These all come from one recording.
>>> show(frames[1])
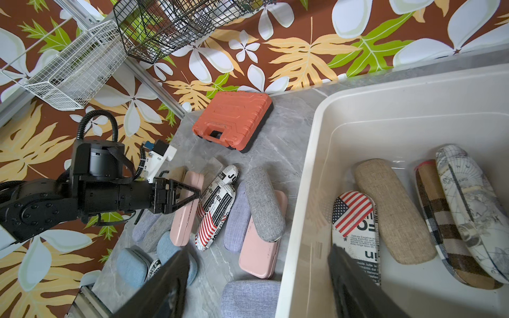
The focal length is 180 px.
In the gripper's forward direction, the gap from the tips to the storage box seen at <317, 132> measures 7.0 inches.
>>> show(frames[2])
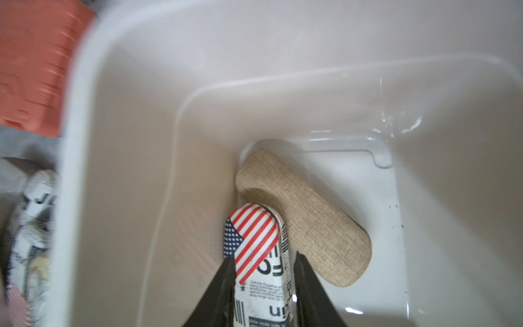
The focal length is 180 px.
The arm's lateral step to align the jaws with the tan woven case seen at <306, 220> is 1.7 inches to the right.
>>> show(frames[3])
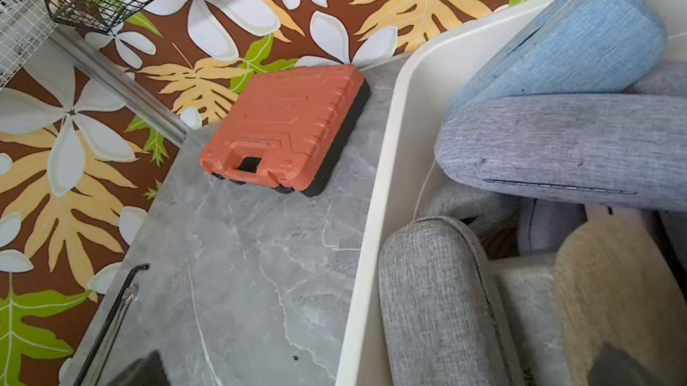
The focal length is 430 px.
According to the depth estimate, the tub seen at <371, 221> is 10.3 inches from the camera.
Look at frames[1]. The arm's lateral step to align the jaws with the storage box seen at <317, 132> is 3.4 inches to the right.
